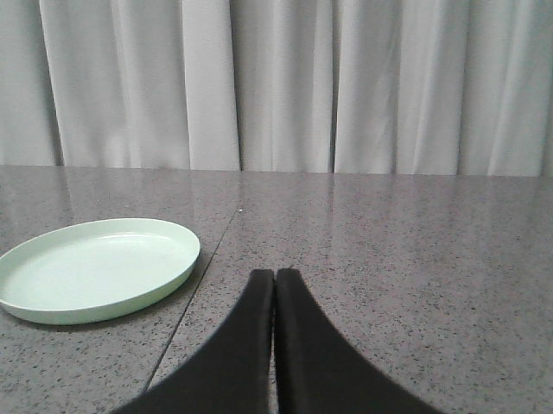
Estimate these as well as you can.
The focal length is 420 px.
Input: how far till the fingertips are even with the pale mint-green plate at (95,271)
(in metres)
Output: Around 0.260 metres to go.
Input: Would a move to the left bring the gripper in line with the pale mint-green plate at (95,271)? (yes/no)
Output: Yes
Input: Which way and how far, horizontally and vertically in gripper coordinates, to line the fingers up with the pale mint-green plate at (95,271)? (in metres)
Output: The gripper should go 0.173 metres left and 0.149 metres down.
